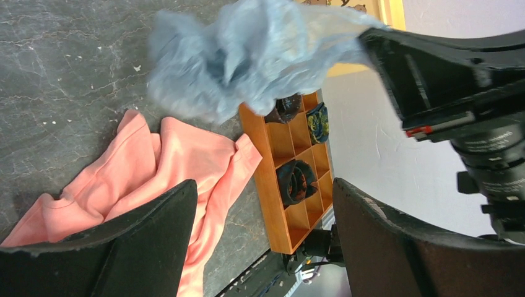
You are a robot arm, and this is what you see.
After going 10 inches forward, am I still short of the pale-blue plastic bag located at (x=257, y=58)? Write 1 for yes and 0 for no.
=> 0
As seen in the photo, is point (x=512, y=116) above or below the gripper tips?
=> above
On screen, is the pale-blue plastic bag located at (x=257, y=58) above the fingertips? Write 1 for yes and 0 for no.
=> 1
